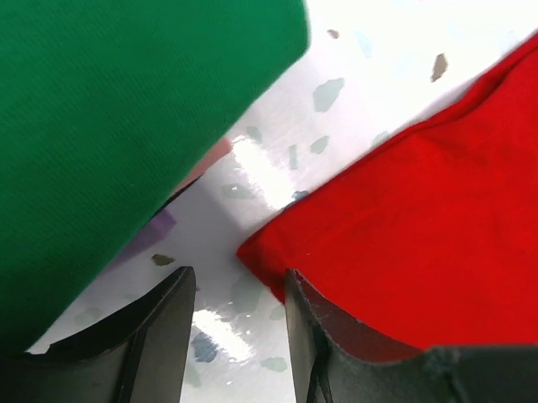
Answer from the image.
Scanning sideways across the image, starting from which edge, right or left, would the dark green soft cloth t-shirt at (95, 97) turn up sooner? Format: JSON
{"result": "left"}
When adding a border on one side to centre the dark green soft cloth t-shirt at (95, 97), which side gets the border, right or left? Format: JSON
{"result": "left"}
